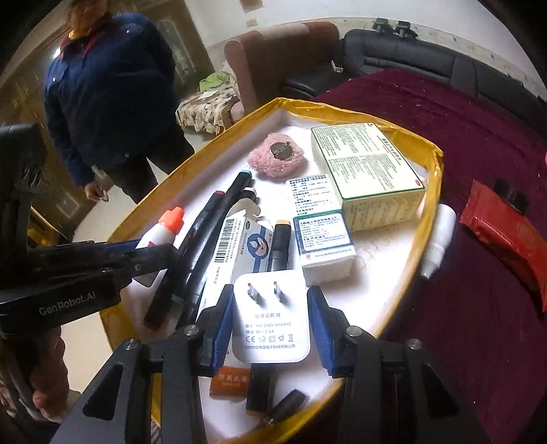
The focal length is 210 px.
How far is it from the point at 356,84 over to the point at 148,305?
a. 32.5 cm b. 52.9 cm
b
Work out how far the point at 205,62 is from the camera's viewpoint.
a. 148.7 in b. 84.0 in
b
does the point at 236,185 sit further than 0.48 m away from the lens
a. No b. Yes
a
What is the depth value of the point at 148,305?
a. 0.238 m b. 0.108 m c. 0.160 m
c
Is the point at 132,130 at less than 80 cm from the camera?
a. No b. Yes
b
